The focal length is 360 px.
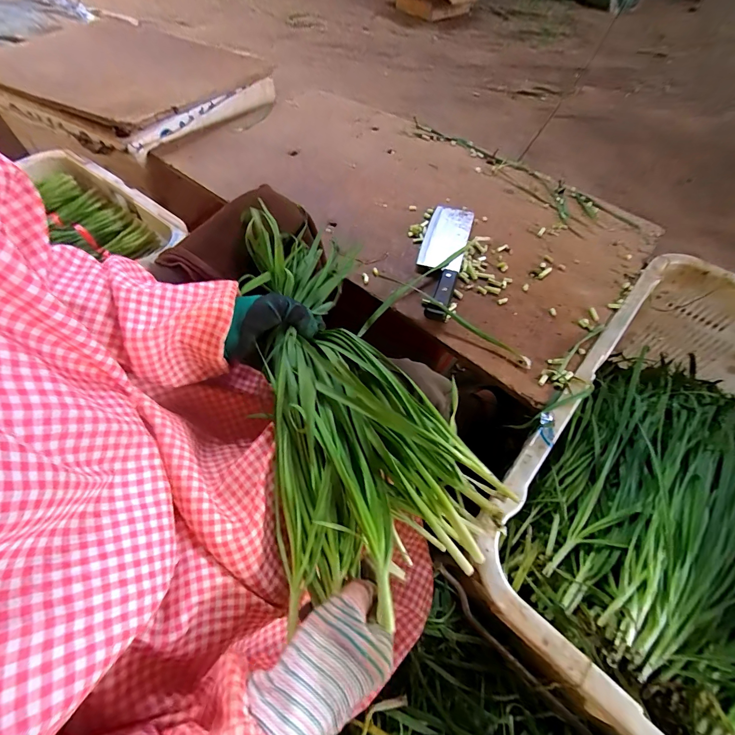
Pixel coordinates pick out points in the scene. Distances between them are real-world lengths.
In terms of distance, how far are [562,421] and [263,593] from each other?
378mm

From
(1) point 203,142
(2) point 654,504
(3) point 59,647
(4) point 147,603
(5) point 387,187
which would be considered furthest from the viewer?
(1) point 203,142

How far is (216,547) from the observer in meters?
0.295

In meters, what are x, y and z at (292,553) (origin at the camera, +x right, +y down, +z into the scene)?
(-0.065, 0.159, 0.309)

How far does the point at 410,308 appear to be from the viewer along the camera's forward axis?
0.530 metres

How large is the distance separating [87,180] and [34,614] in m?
0.842

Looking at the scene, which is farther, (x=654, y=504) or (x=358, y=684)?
(x=654, y=504)

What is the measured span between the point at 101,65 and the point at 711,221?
1998mm

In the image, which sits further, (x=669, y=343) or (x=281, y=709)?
(x=669, y=343)

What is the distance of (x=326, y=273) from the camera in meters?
0.454

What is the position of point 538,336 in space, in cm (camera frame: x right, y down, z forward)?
(24.8, -4.4, 52.1)

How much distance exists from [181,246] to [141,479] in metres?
0.290

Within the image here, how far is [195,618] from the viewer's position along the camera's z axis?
28.4 cm

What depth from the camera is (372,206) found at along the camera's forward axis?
660 millimetres

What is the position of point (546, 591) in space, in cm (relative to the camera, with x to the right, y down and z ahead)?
(21.7, 27.1, 43.6)

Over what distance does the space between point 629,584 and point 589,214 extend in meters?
0.630

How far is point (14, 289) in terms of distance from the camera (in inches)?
8.44

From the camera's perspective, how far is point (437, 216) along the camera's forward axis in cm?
64.1

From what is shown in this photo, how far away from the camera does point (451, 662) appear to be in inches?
17.99

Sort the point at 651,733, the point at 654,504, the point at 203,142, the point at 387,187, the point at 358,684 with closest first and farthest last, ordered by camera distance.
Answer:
the point at 358,684
the point at 651,733
the point at 654,504
the point at 387,187
the point at 203,142

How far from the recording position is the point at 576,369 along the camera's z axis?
494 mm

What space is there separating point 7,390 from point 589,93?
110.10 inches
